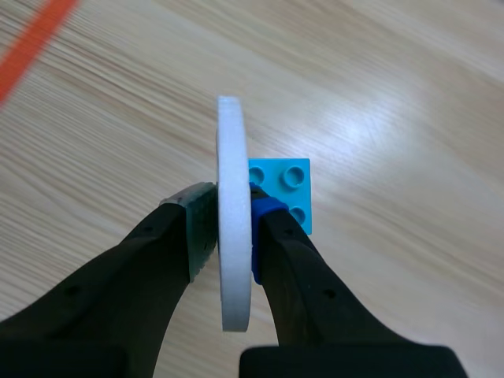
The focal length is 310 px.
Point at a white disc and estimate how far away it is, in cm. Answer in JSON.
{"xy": [235, 224], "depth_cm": 7.7}
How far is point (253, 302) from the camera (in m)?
0.209
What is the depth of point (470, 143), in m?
0.249
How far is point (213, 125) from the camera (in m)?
0.226
